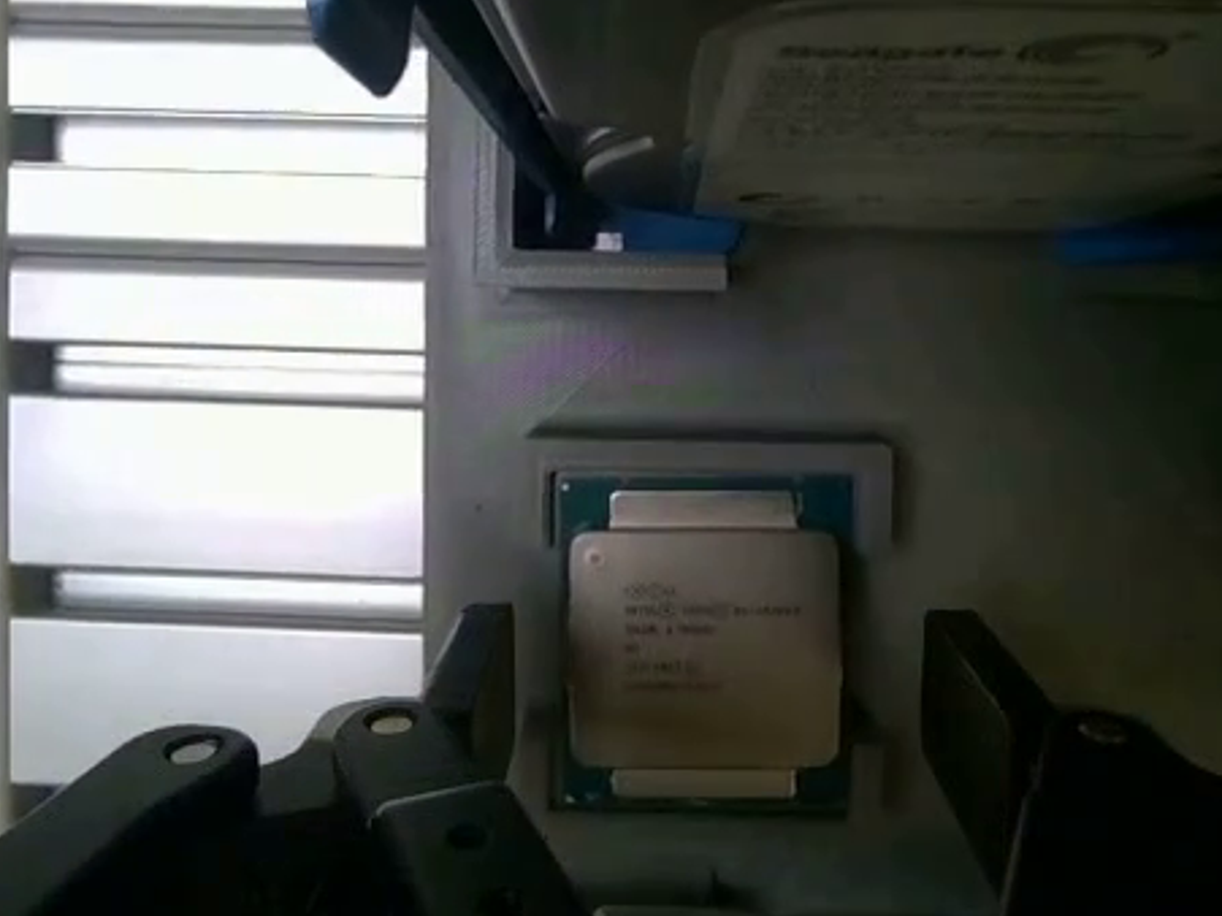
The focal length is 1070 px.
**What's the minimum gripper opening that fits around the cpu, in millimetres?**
around 42 mm

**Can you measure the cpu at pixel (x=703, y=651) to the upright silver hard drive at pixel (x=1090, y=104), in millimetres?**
around 113 mm

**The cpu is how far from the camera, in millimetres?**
around 164 mm

